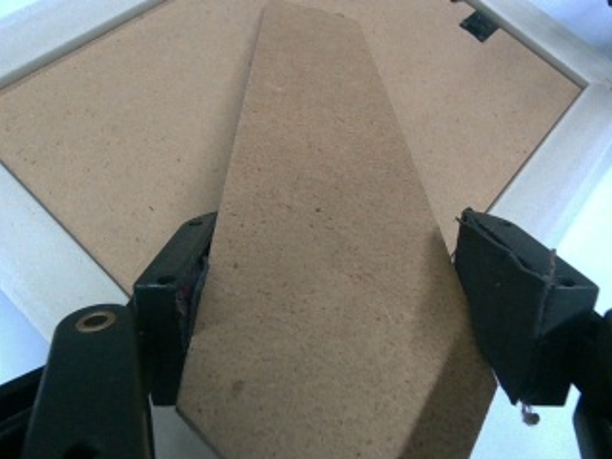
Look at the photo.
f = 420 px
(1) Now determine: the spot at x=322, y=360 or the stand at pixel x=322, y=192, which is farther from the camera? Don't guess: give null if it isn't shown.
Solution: The stand at pixel x=322, y=192
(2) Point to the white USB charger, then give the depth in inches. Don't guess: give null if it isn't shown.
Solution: null
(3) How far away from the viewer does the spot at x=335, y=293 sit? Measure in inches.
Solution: Approximately 3.4in
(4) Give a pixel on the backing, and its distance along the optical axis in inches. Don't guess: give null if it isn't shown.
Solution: x=94, y=144, 5.8in
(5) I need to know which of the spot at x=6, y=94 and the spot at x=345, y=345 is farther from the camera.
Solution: The spot at x=6, y=94
